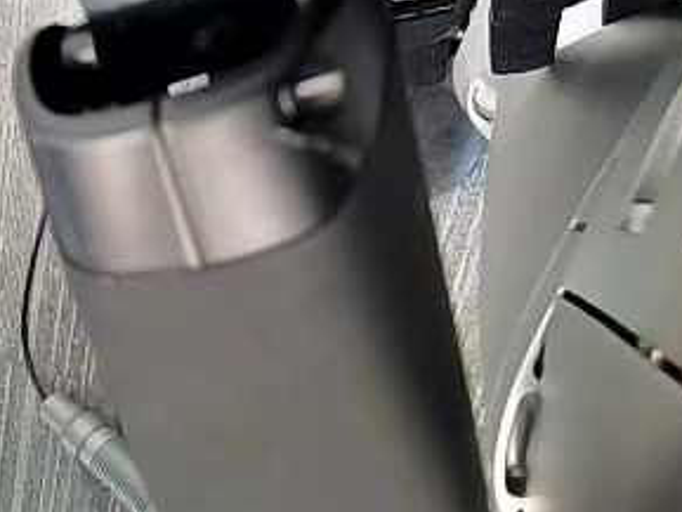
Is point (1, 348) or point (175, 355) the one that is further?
point (1, 348)

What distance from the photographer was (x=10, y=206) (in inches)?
24.65

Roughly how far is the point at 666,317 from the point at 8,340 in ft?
2.21

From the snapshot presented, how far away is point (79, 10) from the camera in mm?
610

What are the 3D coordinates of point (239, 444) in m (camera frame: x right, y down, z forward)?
(-0.007, 0.014, 0.051)

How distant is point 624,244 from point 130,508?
2.228 feet

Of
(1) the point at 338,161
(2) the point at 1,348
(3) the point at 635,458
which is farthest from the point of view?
(2) the point at 1,348

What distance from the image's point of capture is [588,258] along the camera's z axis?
89 mm

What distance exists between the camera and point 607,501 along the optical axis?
0.07m

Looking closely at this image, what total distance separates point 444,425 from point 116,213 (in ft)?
0.09

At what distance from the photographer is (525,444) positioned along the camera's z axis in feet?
0.29

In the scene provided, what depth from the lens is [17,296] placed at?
63.8 cm

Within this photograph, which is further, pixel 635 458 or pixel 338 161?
pixel 635 458

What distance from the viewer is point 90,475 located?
66.8 cm

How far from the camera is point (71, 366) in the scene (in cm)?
65.2

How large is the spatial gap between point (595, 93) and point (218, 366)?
7.7cm

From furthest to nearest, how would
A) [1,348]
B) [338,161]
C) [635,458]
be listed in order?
1. [1,348]
2. [635,458]
3. [338,161]

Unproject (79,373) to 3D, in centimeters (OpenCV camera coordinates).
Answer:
(-25.2, 11.5, 65.5)

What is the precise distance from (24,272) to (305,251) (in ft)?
2.17

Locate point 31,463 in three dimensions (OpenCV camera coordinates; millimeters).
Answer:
(-306, 208, 661)

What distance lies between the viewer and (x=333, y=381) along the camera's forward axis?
0.159 ft
